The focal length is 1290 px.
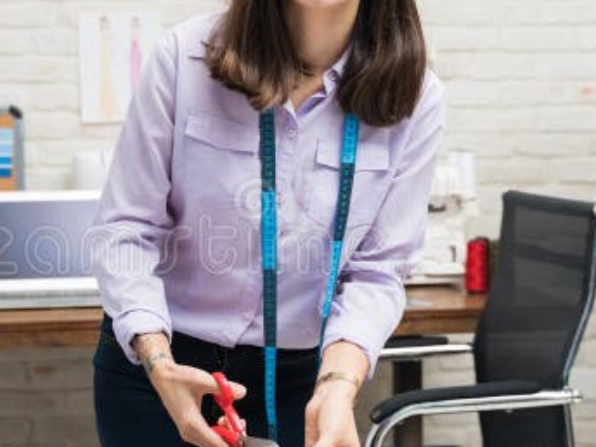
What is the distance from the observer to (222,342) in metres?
2.00

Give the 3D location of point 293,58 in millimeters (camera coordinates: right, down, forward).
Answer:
(-7, -254, 1991)

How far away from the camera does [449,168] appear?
11.9ft

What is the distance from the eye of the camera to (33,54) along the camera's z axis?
142 inches

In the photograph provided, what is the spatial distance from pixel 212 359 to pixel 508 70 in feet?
7.06

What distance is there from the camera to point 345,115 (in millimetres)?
1998

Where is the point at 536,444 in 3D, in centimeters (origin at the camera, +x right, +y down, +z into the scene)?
(51, 48, 287)

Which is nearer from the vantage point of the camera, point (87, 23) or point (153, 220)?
point (153, 220)

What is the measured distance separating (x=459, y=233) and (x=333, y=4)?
5.84 ft

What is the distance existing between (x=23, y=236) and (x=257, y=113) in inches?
56.9

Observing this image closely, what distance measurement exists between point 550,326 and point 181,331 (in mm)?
1124

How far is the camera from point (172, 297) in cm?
204

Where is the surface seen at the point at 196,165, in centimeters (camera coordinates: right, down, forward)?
(-16, -9, 197)

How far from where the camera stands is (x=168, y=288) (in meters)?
2.04

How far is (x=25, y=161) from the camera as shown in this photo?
11.9ft

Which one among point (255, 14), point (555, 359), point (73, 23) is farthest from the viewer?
point (73, 23)

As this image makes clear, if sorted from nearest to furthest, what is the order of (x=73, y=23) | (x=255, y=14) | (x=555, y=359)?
(x=255, y=14) → (x=555, y=359) → (x=73, y=23)

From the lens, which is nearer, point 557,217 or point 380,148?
point 380,148

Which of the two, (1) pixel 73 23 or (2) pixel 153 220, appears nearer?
(2) pixel 153 220

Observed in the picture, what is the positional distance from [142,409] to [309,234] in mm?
385

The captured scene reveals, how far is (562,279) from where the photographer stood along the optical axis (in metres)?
2.87

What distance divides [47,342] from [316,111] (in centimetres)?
124

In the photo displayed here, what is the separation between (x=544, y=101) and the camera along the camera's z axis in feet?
13.0
